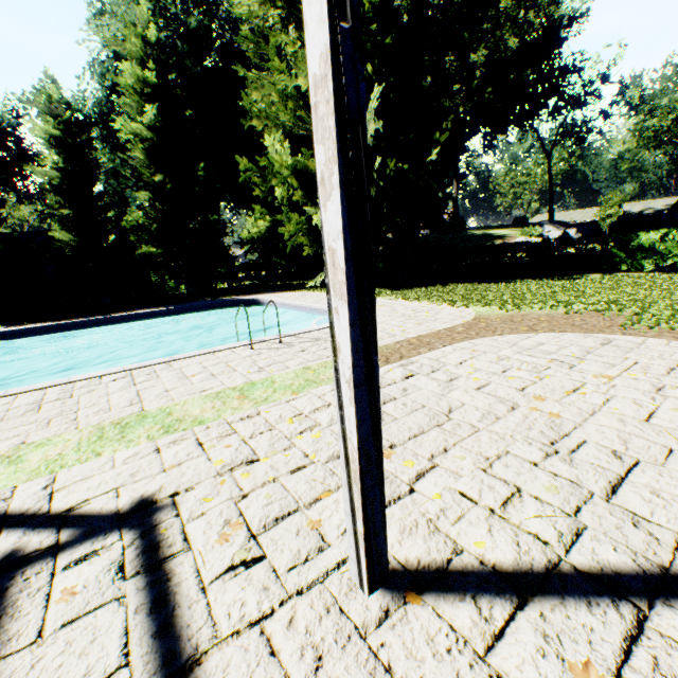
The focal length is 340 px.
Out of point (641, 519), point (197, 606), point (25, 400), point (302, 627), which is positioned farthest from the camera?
point (25, 400)

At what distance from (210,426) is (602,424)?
4146 millimetres

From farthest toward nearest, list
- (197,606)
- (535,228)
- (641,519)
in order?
1. (535,228)
2. (641,519)
3. (197,606)

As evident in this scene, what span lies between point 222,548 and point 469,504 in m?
1.73

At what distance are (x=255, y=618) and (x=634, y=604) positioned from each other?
1.93m

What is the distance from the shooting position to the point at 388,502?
8.28 ft

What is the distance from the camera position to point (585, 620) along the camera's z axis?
1654 millimetres

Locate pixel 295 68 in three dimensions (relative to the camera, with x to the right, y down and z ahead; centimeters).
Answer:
(-212, -1305, 1634)

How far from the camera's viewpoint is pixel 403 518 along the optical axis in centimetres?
237

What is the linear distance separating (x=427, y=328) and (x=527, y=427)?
4.64 meters

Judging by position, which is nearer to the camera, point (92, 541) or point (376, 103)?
point (92, 541)

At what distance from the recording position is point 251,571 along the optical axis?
2.05 m

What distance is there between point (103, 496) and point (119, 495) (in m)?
0.13

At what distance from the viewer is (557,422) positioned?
11.3ft

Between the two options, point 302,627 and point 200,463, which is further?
point 200,463

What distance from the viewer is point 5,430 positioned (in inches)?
167

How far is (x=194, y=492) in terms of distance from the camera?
9.21 feet

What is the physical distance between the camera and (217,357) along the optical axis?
6.84m

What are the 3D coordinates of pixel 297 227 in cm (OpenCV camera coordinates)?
(-212, -567, 1719)

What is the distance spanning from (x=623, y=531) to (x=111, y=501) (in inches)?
146

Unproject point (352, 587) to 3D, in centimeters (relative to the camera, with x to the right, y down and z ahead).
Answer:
(7, 140, 191)

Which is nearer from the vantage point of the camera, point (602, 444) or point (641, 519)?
point (641, 519)

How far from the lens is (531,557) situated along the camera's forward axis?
6.57 feet
